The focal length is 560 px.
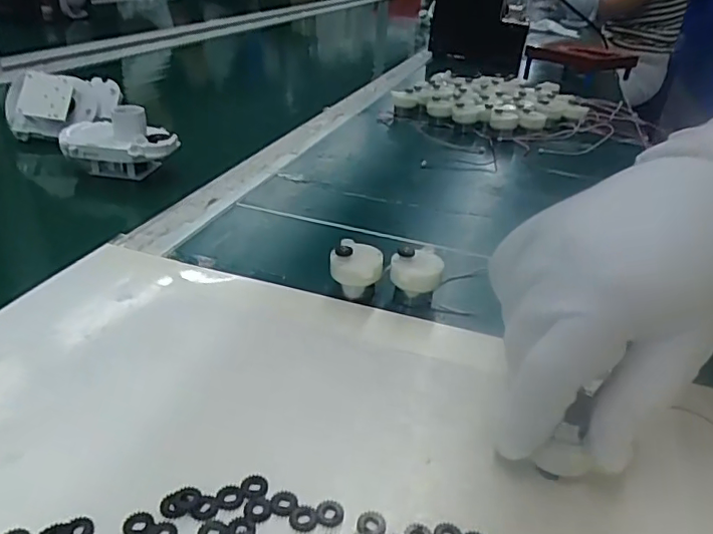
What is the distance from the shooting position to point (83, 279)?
1.118 ft

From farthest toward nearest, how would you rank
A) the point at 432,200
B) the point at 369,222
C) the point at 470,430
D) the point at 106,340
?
the point at 432,200 → the point at 369,222 → the point at 106,340 → the point at 470,430

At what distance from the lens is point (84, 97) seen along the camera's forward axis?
1.792 ft

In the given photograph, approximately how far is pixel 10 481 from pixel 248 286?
163mm

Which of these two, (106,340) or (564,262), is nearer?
(564,262)

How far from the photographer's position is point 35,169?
1.839ft

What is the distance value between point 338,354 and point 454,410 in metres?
0.07

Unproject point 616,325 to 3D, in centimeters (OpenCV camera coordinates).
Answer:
(9.3, 2.1, 20.3)

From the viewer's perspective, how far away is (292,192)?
0.48 metres

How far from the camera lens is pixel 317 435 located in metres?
0.25

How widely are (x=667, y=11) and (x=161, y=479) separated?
102.38 inches

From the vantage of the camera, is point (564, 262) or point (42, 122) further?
point (42, 122)

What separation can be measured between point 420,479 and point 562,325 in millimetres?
88

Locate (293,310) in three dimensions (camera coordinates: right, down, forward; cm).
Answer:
(-3.7, 2.6, 33.2)

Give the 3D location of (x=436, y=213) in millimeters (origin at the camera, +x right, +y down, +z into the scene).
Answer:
(66, -45, 468)

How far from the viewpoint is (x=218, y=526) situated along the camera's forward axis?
0.21 metres

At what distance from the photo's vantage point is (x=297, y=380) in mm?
281

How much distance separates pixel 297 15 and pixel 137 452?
152.2 cm

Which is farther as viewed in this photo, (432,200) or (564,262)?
(432,200)

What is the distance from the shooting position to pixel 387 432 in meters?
0.26

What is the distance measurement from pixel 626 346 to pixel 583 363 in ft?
0.05

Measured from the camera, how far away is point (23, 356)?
27.8cm

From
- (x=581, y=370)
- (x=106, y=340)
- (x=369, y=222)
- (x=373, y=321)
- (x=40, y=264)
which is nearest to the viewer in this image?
(x=581, y=370)
